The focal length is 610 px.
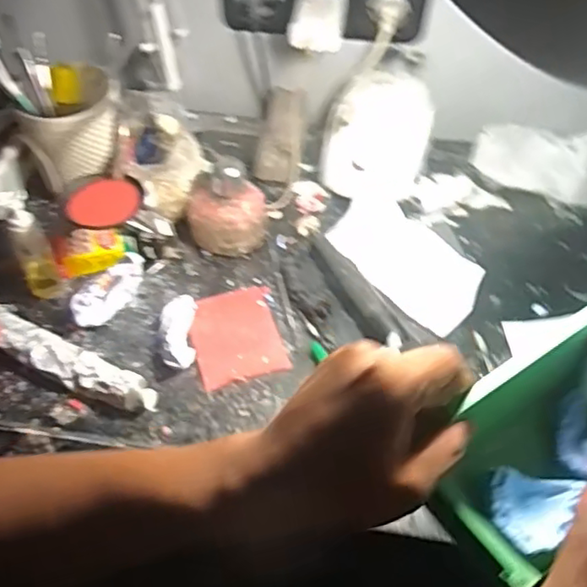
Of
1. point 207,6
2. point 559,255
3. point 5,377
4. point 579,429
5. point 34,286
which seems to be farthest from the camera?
point 207,6

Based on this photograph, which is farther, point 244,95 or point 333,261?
point 244,95

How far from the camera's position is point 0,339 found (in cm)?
52.4

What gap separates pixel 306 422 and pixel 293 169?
0.445 meters

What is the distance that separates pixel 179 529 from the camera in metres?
0.310

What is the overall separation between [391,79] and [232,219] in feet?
0.795

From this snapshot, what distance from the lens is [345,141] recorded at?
65.4 cm

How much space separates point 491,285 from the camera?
0.600 metres

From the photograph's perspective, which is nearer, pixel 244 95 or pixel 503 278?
pixel 503 278

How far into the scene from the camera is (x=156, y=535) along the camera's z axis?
317 millimetres

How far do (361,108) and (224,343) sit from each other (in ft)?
0.955

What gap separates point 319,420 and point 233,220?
0.335m

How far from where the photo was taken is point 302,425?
11.62 inches

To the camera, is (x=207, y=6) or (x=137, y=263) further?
(x=207, y=6)

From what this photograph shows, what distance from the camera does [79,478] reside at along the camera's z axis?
0.338m

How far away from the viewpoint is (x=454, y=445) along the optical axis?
31.1 centimetres

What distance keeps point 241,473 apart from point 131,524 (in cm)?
6.8

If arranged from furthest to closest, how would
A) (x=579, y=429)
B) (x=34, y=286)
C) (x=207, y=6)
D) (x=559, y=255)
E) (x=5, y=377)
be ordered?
(x=207, y=6)
(x=559, y=255)
(x=34, y=286)
(x=5, y=377)
(x=579, y=429)

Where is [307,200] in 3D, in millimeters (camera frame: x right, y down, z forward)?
(15, -97, 669)

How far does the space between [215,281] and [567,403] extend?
1.114 feet

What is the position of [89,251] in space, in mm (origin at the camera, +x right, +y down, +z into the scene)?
(-193, -39, 591)

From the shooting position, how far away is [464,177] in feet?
2.302

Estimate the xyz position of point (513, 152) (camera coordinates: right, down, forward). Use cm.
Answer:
(24.2, -15.3, 69.6)
